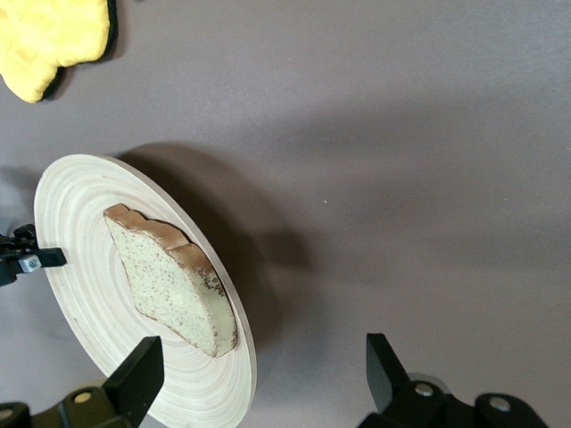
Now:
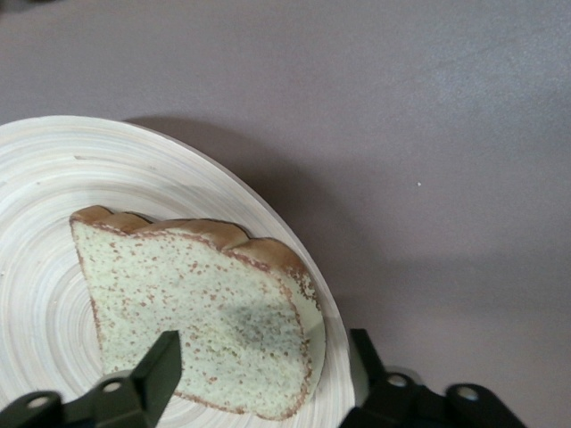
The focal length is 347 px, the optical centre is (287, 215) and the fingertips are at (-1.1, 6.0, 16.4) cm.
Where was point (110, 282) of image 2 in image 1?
[127, 253]
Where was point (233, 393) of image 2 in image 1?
[191, 334]
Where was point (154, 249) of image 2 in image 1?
[140, 240]
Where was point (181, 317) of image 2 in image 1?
[160, 283]
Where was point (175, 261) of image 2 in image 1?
[149, 250]
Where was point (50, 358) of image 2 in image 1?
[115, 290]
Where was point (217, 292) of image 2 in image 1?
[169, 273]
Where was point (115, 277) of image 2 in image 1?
[128, 251]
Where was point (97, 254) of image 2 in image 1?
[118, 236]
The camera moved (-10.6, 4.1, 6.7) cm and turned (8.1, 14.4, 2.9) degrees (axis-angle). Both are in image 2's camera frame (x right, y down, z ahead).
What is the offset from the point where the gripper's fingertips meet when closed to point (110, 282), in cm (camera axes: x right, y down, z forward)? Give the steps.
Match in image 1: (127, 253)
Lens distortion: small
Corrected for the turn = (127, 253) rotated by (-8.1, -14.4, -2.9) degrees = (1, 328)
Shift in x = 1 - 110 = -109 px
Pixels from centre = 1 - 287 = -286 px
Depth = (focal length * move right - pixels from centre * move ahead) / shift = (347 * (-10.6) - (-286) * 6.7) / (-109) = (-3678.2 - (-1916.2)) / (-109) = -1762 / (-109) = 16.2 cm
Right of the camera = (x - centre x) * depth / focal length = (110 - 287) * 16.2 / 347 = -8.3 cm
Down from the camera = (y - centre y) * depth / focal length = (282 - 215) * 16.2 / 347 = 3.1 cm
From the fingertips = (right, down, depth) - fingertips = (-8.3, 3.1, 16.2) - (-1.1, 6.0, 16.4) = (-7.2, -2.9, -0.2) cm
Between the fingers? no
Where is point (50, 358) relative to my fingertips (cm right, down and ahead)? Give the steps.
Match in image 1: (115, 290)
Lens distortion: small
Corrected for the turn = (115, 290) rotated by (-8.1, -14.4, -2.9) degrees = (-19, 377)
Shift in x = -19 - 50 = -69 px
Pixels from centre = -19 - 287 = -306 px
Depth = (focal length * move right - pixels from centre * move ahead) / shift = (347 * (-10.6) - (-306) * 6.7) / (-69) = (-3678.2 - (-2050.2)) / (-69) = -1628 / (-69) = 23.6 cm
Right of the camera ≈ -16.4 cm
Down from the camera ≈ 9.9 cm
From the fingertips = (right, down, depth) - fingertips = (-16.4, 9.9, 23.6) - (-1.1, 6.0, 16.4) = (-15.3, 3.9, 7.2) cm
Between the fingers? no
